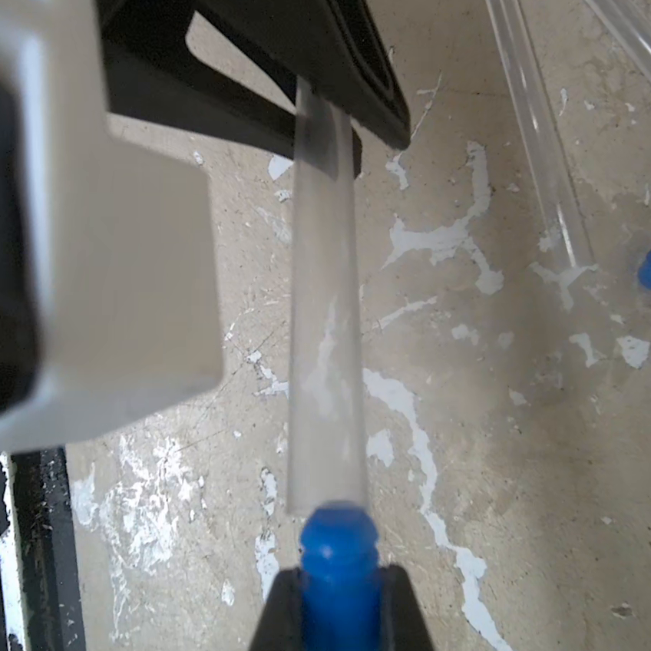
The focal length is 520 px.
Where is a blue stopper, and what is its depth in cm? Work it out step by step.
Pixel: (342, 566)
Opposite edges: (303, 587), (380, 585)
Span in the image = √((380 - 303)² + (587 - 585)²) = 77 px
Actual span ≈ 1.3 cm
Depth = focal length · actual span / span in the image = 520 · 1.3 / 77 = 8.8 cm
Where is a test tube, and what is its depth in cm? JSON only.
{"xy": [562, 218], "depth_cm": 25.2}
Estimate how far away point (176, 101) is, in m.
0.113
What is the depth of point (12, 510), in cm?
25.3
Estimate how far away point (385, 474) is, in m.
0.246
